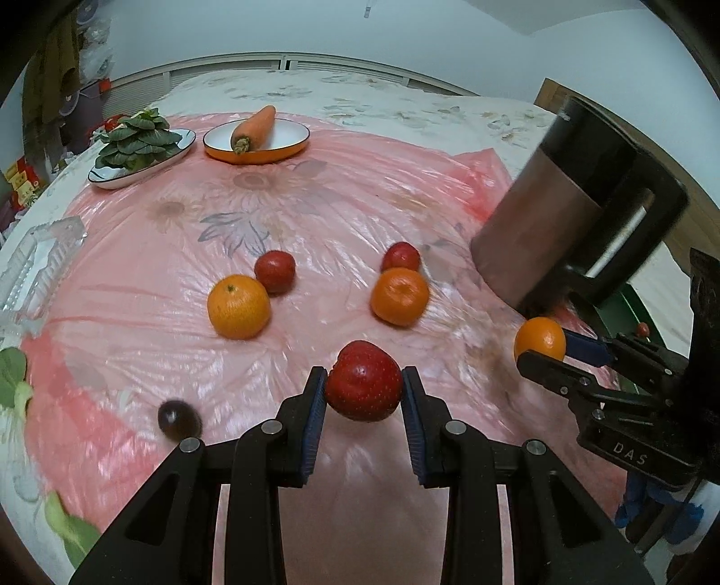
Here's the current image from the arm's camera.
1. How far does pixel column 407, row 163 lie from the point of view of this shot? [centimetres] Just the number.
37.9
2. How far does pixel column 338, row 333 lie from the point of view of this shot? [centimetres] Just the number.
19.5
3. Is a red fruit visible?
yes
